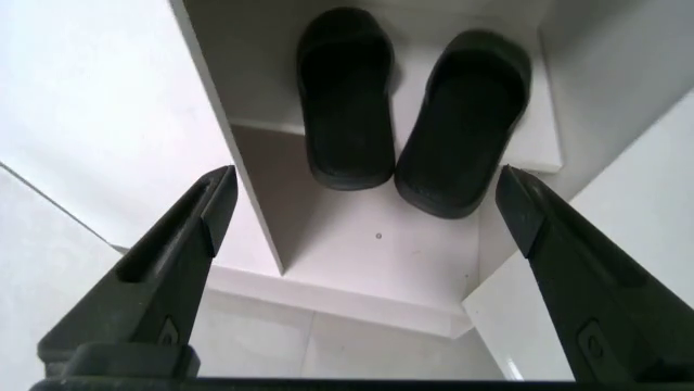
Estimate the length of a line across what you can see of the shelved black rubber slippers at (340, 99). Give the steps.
Actual size ≈ 7.4 cm
Edge pixels: (300, 99), (388, 99)
Size in the image = 388 - 300 = 88 px
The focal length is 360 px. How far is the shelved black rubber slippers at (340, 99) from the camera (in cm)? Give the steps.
Depth = focal length · actual size / size in the image = 360 · 7.4 / 88 = 30.3 cm
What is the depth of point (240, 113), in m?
0.329
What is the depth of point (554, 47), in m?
0.329
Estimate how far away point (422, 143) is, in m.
0.273
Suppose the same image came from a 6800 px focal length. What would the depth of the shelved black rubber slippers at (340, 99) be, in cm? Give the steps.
Depth = focal length · actual size / size in the image = 6800 · 7.4 / 88 = 571.8 cm
